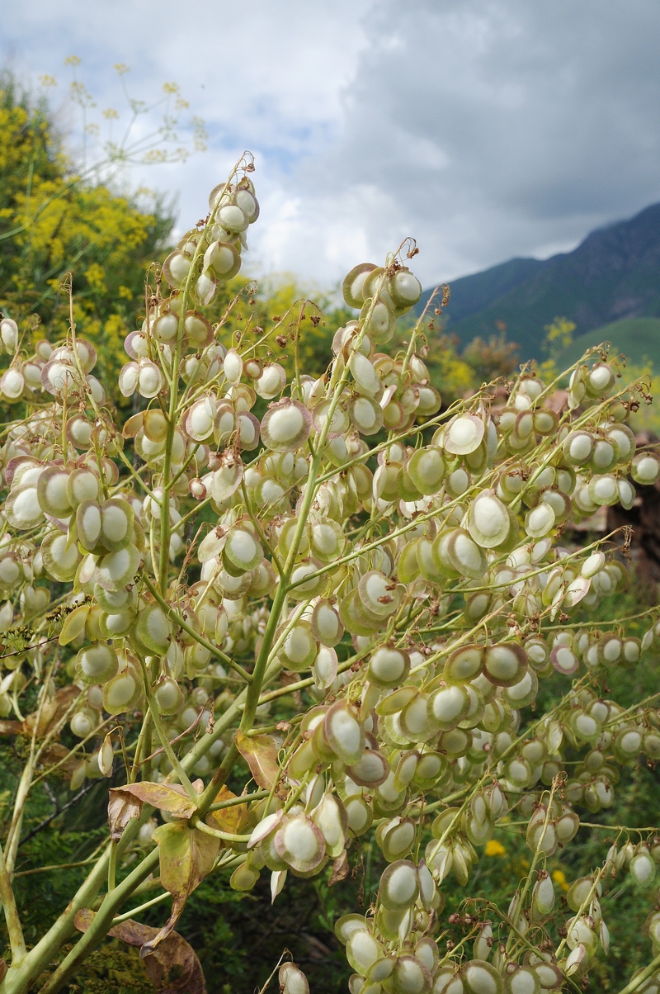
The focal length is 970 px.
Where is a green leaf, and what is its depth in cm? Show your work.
Position in the image: (181, 868)
Edges: (147, 955), (192, 828)
Size in the image = √((192 - 147)² + (955 - 828)²) = 135 px
Real size ≈ 5.8 cm
Depth = focal length · real size / size in the image = 970 · 5.8 / 135 = 41.7 cm
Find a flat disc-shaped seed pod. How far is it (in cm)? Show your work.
Position in the image: (300, 845)
Edges: (289, 818), (311, 873)
Size in the image = √((311 - 289)² + (873 - 818)²) = 59 px
Real size ≈ 2.2 cm
Depth = focal length · real size / size in the image = 970 · 2.2 / 59 = 36.2 cm
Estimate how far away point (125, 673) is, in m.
0.458
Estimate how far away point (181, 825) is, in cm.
42.7
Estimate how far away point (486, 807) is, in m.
0.538
